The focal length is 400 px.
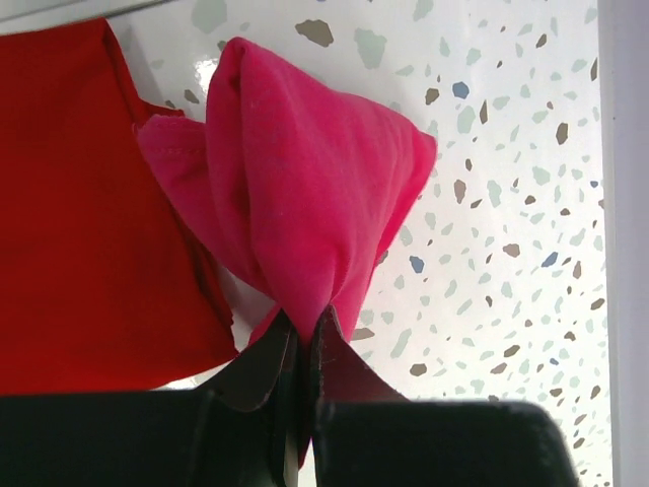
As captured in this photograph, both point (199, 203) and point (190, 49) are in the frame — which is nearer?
point (199, 203)

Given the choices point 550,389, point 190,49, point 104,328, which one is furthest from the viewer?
point 550,389

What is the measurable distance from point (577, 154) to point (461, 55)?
0.158 metres

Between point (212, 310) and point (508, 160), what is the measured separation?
10.81 inches

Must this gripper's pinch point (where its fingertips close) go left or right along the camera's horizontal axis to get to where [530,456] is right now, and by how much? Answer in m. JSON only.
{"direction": "right", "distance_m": 0.024}

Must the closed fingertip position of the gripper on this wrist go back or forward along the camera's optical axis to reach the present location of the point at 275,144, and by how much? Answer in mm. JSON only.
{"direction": "back", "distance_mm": 28}

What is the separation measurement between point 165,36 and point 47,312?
17.4cm

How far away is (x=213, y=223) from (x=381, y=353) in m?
0.259

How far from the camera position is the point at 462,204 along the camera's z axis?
0.342 meters

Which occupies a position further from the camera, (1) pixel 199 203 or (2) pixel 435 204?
(2) pixel 435 204

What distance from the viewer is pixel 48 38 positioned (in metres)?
0.189

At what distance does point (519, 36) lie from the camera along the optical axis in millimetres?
313

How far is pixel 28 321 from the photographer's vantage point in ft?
0.684

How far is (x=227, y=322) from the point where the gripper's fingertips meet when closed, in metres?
0.138

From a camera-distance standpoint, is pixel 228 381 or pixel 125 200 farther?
pixel 125 200

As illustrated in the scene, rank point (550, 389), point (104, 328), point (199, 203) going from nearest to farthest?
point (199, 203) < point (104, 328) < point (550, 389)

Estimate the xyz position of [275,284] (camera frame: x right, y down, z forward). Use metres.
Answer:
(-0.017, 0.011, 0.120)

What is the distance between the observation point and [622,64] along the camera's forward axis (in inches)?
13.85

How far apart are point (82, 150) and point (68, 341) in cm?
10.4

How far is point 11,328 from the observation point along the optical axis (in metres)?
0.206

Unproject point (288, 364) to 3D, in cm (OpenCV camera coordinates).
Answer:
(-1.0, 2.7, 8.9)

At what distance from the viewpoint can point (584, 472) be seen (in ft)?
1.741

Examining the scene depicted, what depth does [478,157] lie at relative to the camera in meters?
0.333

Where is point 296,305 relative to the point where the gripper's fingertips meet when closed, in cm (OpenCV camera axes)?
(-0.2, -0.6, -2.8)

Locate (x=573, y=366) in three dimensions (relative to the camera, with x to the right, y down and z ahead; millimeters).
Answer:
(284, 140, 458)

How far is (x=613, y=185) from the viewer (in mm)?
394

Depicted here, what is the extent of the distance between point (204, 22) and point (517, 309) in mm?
372
